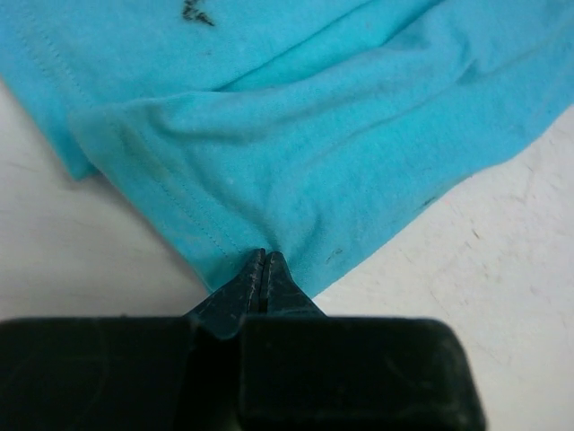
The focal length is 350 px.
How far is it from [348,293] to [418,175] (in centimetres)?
6.2

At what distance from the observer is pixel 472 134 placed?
164mm

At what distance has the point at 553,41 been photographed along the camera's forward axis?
6.78 inches

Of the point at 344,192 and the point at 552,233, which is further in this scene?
the point at 552,233

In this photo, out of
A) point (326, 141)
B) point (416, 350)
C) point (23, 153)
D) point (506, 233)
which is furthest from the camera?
point (506, 233)

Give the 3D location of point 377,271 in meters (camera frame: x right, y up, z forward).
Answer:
(0.046, -0.025, 0.167)

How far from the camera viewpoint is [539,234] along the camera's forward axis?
195mm

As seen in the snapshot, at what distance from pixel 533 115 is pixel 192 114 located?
16.4cm

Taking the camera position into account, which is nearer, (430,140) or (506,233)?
(430,140)

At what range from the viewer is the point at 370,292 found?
0.168 m

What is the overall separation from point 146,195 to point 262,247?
48 mm

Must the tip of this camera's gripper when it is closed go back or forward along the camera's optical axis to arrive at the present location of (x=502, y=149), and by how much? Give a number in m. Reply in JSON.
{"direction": "forward", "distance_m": 0.020}

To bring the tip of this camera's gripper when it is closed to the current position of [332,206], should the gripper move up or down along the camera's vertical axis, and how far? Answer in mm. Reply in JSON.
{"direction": "up", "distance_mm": 22}

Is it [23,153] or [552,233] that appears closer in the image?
[23,153]

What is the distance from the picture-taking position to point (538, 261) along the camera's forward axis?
198 millimetres

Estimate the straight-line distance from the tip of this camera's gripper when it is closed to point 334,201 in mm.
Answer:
37

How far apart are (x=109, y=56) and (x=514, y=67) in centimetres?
18.0

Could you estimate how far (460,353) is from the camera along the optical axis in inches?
1.29

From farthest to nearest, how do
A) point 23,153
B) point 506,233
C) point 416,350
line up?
point 506,233 → point 23,153 → point 416,350

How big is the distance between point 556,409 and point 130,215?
285 millimetres

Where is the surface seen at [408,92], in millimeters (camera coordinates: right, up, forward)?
(55, 55, 151)

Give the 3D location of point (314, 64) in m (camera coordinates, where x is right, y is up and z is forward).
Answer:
(0.014, 0.063, 0.142)

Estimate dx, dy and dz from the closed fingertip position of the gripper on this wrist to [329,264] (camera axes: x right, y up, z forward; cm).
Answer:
(2.6, -0.3, 0.1)

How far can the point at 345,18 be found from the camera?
14.4cm

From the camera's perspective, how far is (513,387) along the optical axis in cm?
21.2

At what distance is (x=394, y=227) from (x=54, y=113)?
0.139 meters

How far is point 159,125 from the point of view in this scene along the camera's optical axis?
4.72 inches
